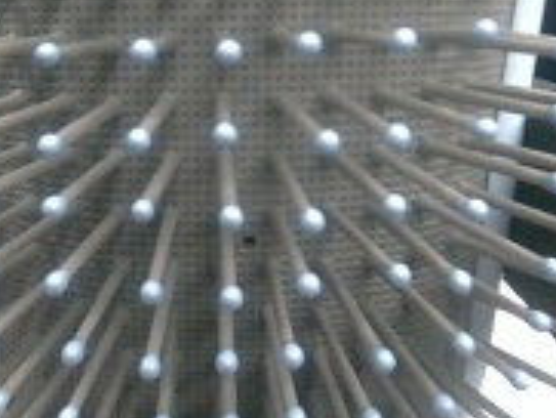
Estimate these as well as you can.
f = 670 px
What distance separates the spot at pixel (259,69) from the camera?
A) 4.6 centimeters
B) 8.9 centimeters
B) 8.9 centimeters

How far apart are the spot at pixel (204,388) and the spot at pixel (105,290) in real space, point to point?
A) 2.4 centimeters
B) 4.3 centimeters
A) 2.4 centimeters

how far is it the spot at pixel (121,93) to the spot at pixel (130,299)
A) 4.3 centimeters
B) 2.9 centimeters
B) 2.9 centimeters

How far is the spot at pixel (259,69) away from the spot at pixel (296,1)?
1.0 centimeters

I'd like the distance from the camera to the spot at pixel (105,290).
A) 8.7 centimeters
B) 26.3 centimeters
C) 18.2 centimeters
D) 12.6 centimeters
A) 8.7 centimeters

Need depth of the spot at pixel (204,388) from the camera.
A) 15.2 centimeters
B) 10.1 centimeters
B) 10.1 centimeters

